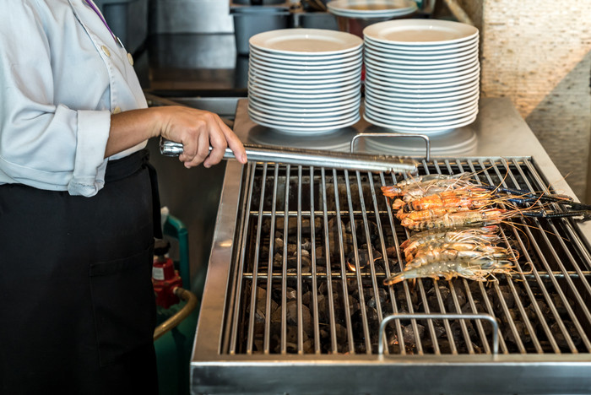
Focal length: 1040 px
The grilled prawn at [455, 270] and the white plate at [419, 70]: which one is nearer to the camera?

The grilled prawn is closest.

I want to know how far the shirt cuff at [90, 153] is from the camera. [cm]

Looks like 169.9 centimetres.

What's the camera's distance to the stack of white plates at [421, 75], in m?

Somewhere near 2.142 metres.

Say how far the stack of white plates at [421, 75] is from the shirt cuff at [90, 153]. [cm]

That's roughly 76.5 centimetres.

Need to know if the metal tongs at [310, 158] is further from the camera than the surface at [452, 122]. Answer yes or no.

no

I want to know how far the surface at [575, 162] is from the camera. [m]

Roughly 2.516 metres.

